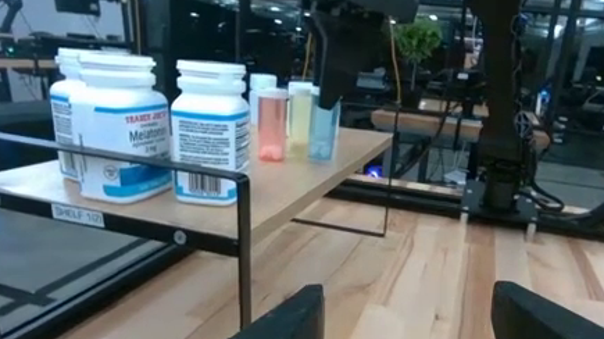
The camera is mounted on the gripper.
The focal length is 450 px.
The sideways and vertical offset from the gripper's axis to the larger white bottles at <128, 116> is 0.145 meters to the left and 0.027 meters up.
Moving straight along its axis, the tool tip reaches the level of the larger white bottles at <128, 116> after 0.160 meters.
